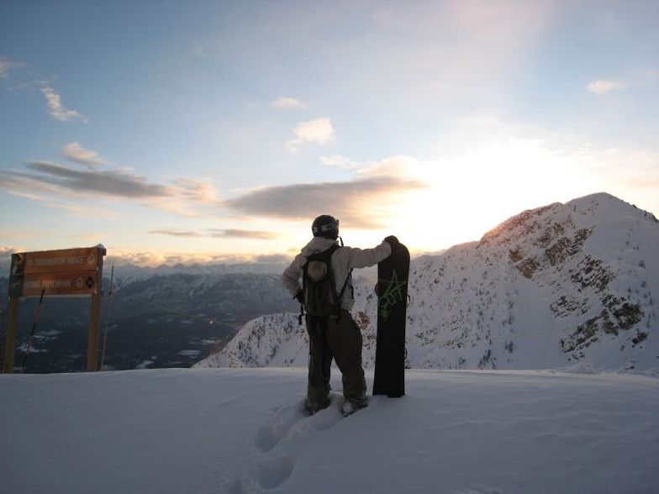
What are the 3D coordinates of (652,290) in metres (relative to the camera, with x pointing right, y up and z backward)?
(12.39, -1.66, -15.59)

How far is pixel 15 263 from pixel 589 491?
13.6 metres

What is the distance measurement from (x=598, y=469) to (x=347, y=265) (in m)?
2.81

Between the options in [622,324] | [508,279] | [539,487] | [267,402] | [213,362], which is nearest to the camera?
[539,487]

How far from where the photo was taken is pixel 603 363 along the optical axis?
13.6m

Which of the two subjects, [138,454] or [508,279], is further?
[508,279]

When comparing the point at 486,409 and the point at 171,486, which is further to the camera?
the point at 486,409

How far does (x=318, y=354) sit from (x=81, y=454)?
251 cm

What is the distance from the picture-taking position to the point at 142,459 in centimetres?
368

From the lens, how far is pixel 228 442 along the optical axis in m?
3.85

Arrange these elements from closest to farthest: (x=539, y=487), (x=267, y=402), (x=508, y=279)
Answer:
(x=539, y=487)
(x=267, y=402)
(x=508, y=279)

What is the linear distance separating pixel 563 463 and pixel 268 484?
2.21m

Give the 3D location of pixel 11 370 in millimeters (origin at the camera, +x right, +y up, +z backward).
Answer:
(-8182, -3167, -10461)

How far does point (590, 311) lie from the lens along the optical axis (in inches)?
676

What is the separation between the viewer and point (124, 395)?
5.41m

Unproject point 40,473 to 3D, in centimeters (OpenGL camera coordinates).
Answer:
(-257, -202, -362)

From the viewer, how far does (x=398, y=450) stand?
3334 mm

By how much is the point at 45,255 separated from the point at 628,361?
17396 mm

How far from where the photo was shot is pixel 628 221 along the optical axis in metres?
21.1

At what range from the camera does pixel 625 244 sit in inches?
760

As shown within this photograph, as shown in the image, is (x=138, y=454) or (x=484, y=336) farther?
(x=484, y=336)

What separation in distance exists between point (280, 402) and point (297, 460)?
4.33 feet

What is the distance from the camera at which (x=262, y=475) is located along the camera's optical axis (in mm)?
3340
